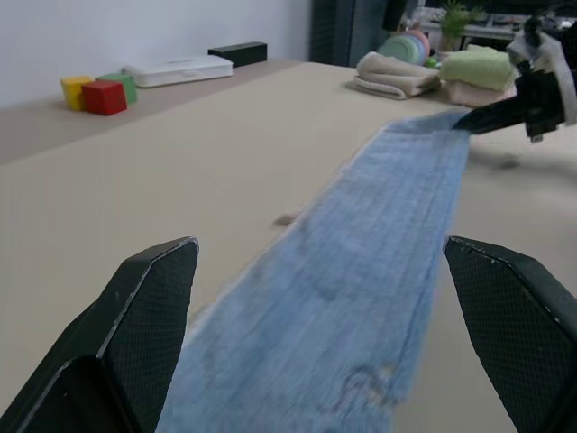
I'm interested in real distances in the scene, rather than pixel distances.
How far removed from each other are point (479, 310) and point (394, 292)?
13.0cm

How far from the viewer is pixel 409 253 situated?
243mm

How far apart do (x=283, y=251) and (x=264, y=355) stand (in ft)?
0.28

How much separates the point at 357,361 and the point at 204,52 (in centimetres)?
82.0

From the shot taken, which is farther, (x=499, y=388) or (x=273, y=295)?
(x=273, y=295)

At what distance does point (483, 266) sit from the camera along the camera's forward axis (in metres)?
0.08

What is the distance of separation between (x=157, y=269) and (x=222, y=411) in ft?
0.33

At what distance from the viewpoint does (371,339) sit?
18.2cm

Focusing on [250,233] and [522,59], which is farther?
[522,59]

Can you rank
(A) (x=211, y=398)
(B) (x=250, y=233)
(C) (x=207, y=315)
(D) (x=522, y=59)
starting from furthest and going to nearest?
(D) (x=522, y=59), (B) (x=250, y=233), (C) (x=207, y=315), (A) (x=211, y=398)

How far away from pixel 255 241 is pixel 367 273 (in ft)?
0.27

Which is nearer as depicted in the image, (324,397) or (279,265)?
(324,397)

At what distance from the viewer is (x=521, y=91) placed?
0.37 m

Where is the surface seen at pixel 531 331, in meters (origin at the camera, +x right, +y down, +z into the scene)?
(0.046, 0.022, 0.066)

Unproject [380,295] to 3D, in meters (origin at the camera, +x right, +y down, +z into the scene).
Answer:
(0.054, 0.046, 0.208)

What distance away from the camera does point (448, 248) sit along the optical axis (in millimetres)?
99

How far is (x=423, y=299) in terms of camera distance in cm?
21.1

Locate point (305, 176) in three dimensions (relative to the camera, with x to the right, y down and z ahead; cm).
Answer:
(1.7, -4.1, 34.9)

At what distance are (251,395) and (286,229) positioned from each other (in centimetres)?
13.4

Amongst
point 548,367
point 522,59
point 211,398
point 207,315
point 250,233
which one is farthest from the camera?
point 522,59

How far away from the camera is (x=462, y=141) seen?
41.7 cm

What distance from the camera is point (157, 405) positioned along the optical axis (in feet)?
0.23

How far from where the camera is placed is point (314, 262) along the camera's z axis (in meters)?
0.23
